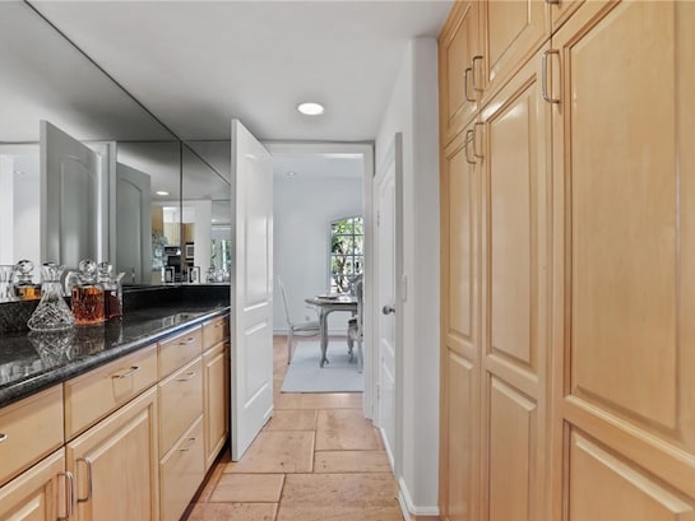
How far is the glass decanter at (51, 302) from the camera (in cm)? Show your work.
Edge pixels: (51, 263), (51, 332)
Real size ≈ 25.8 cm
Size in the image = 332 - 263 = 69 px
Focal length ≈ 400 px
Depth = focal length · real size / size in the image = 400 · 25.8 / 69 = 149.6 cm
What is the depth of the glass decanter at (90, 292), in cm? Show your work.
Edge pixels: (86, 259), (89, 325)
Real size ≈ 28.0 cm
Size in the image = √((89 - 86)² + (325 - 259)²) = 66 px
Depth = focal length · real size / size in the image = 400 · 28.0 / 66 = 169.7 cm
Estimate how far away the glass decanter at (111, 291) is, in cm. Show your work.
Edge pixels: (107, 262), (109, 320)
Real size ≈ 27.6 cm
Size in the image = √((109 - 107)² + (320 - 262)²) = 58 px
Depth = focal length · real size / size in the image = 400 · 27.6 / 58 = 190.3 cm
